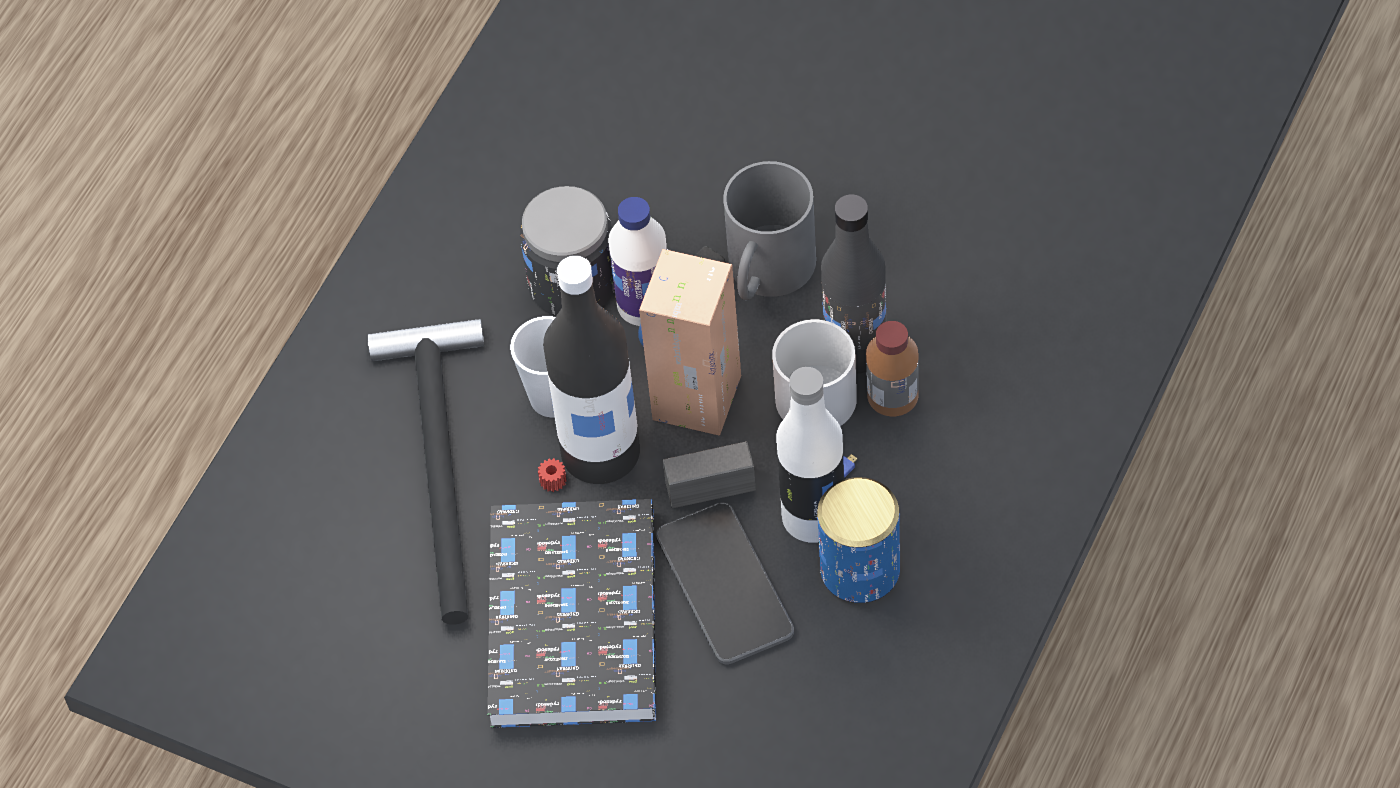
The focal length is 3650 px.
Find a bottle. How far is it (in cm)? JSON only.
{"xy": [854, 278], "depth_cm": 338.8}
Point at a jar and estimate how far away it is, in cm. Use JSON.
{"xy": [564, 235], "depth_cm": 348.9}
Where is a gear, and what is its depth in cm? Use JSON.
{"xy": [552, 475], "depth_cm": 344.7}
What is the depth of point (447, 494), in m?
3.436
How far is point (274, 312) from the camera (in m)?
4.324
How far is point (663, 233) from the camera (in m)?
3.478
